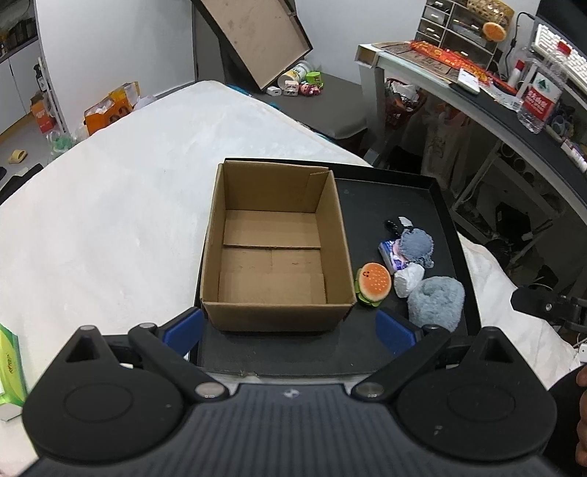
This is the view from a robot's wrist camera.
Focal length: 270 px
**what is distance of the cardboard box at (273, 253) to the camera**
Close to 386 millimetres.

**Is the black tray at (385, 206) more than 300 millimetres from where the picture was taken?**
yes

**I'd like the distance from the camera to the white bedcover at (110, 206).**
Depth: 417 millimetres.

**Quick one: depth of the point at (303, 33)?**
It's roughly 784 millimetres from the lens.

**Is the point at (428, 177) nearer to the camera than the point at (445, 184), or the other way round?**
That would be the point at (428, 177).

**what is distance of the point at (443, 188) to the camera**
Approximately 733 millimetres.

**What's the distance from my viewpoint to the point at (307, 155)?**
I'd estimate 528 millimetres.

